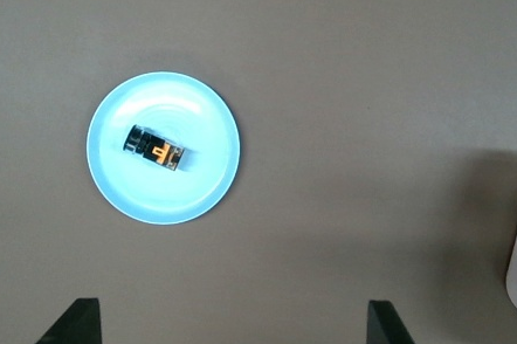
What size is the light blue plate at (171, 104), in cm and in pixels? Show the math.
True size ≈ 18.5 cm
Edges: (87, 148), (239, 148)
Apparent size = 239 - 87 = 152 px
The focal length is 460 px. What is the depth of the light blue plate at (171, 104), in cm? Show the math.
Depth = focal length × true size / apparent size = 460 × 18.5 / 152 = 56.0 cm
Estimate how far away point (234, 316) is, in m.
0.58
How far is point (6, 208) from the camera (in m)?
0.57
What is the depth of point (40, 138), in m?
0.56
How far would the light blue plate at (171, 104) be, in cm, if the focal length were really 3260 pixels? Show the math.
Depth = focal length × true size / apparent size = 3260 × 18.5 / 152 = 396.8 cm
